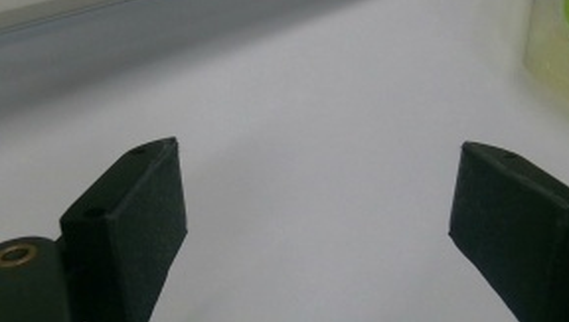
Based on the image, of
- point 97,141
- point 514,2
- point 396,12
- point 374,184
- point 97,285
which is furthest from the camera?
point 514,2

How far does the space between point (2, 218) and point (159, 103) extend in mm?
85

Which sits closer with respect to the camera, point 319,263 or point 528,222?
point 528,222

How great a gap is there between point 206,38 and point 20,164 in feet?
0.38

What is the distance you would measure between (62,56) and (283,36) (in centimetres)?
12.3

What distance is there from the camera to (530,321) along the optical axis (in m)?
0.08

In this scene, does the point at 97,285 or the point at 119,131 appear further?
the point at 119,131

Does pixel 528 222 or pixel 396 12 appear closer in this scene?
pixel 528 222

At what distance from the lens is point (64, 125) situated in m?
0.20

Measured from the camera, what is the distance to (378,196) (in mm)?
232

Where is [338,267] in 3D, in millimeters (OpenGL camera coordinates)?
(26, -51, -204)

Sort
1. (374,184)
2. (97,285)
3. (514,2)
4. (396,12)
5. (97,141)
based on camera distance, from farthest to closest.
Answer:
(514,2) > (396,12) > (374,184) > (97,141) > (97,285)

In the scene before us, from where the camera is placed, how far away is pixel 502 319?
0.22 metres

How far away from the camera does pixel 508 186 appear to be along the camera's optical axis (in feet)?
0.29

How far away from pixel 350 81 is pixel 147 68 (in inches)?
4.71

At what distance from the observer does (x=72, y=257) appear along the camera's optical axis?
73 millimetres

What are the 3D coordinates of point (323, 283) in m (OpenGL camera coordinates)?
(0.018, -0.057, -0.198)

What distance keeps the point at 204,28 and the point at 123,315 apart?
20.2 centimetres

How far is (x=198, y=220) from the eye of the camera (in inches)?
7.63

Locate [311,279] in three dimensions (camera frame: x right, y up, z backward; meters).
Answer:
(0.012, -0.055, -0.197)

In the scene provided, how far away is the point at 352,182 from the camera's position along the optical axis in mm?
231

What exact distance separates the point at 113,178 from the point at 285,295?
0.12 m

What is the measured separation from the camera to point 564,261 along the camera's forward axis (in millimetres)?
75
